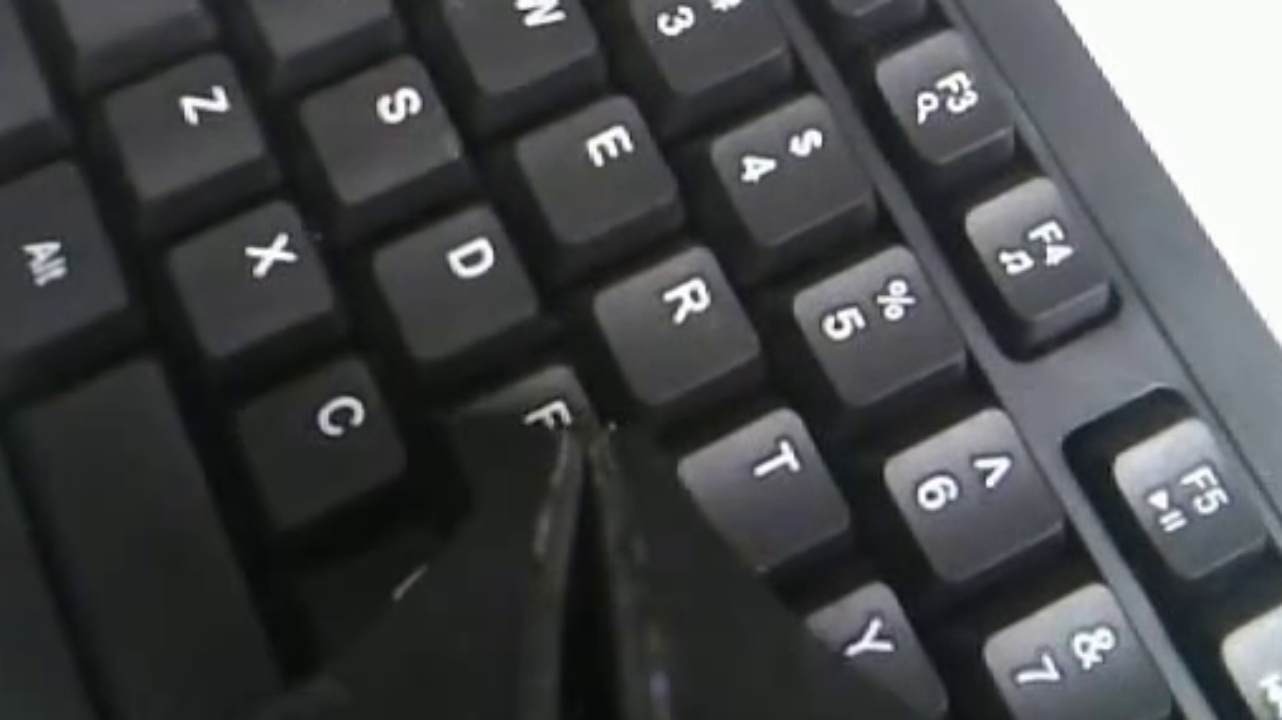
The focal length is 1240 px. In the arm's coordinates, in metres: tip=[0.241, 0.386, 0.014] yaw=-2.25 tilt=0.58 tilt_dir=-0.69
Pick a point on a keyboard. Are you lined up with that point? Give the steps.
Keyboard: pixel (519, 64)
Spot straight below the gripper: (581, 584)
Offset right in the picture ≈ -0.008 m
Offset up in the picture ≈ 0.056 m
Picture right, in the arm's axes = (cos(yaw), sin(yaw)) = (cos(-2.25), sin(-2.25)) = (-0.628, -0.778)
Picture up, in the arm's axes = (-sin(yaw), cos(yaw)) = (0.778, -0.628)
Move = offset right × picture right + offset up × picture up = -0.008 × (-0.628, -0.778) + 0.056 × (0.778, -0.628) = (0.049, -0.029) m
Target = tip + move = (0.241, 0.386) + (0.049, -0.029) = (0.290, 0.357) m
Distance to move = √(0.049² + (-0.029)²) = 0.057 m
Lined up (within 0.02 m)? 0.057 ≥ 0.02, so no
